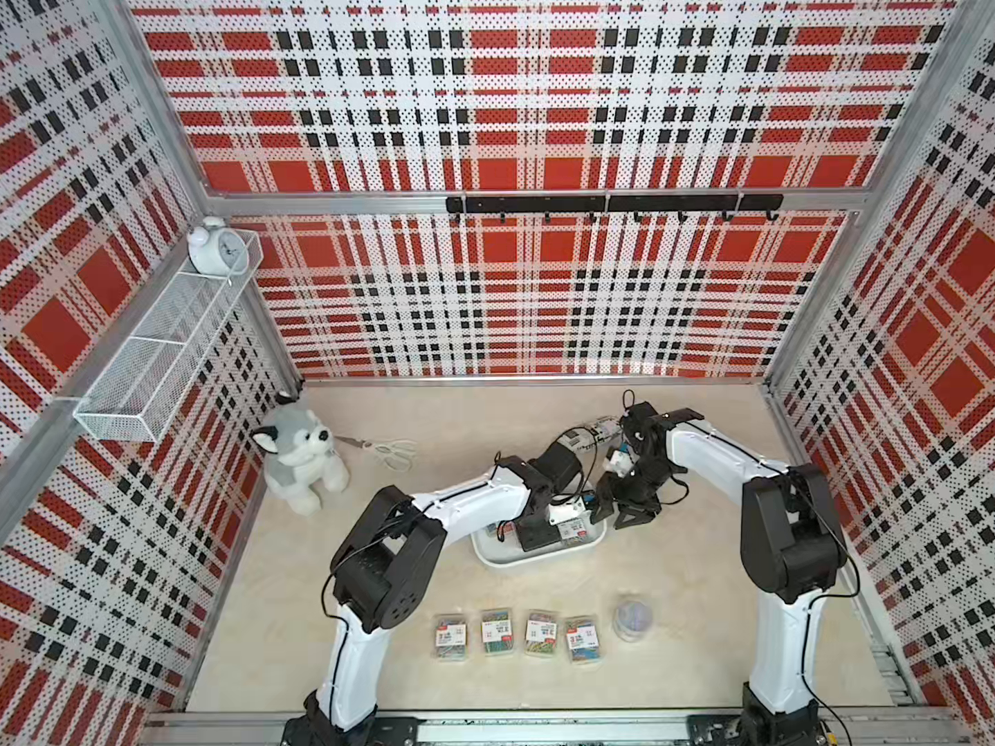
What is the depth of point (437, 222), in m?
0.966
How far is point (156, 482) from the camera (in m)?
0.801
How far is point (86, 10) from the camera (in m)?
0.686
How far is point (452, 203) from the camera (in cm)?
89.6
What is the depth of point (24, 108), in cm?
59.9
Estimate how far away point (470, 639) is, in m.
0.836
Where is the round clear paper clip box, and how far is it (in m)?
(633, 615), 0.846 m
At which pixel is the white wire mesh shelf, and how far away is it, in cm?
(136, 394), 69.8 cm
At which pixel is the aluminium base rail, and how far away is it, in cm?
(568, 742), 76.1 cm
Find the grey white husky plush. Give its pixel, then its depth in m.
(304, 466), 0.936 m
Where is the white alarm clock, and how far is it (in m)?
(214, 248), 0.810 m
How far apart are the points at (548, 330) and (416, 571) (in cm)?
81.2
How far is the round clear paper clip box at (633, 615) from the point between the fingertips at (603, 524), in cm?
16.7
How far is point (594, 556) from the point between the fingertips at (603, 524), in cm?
6.5
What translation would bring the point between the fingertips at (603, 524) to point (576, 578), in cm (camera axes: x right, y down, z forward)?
-5.2, 9.4, -1.8
